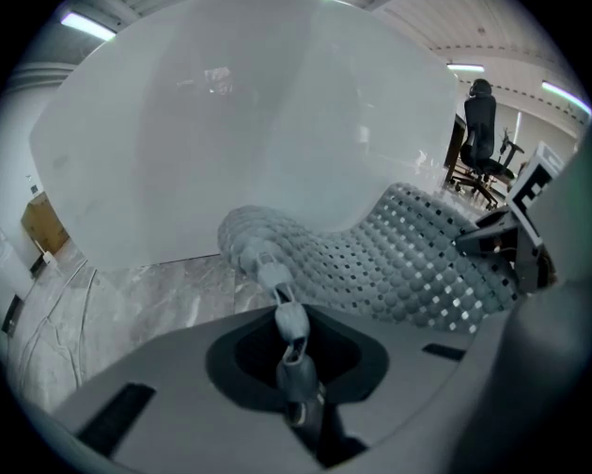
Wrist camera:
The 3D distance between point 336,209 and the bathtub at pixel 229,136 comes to 11.1 inches.
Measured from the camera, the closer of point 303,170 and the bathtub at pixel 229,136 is the bathtub at pixel 229,136.
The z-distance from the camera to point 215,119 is 6.8 inches.
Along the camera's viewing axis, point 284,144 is 9.0 inches out.
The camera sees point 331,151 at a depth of 10.1 inches.
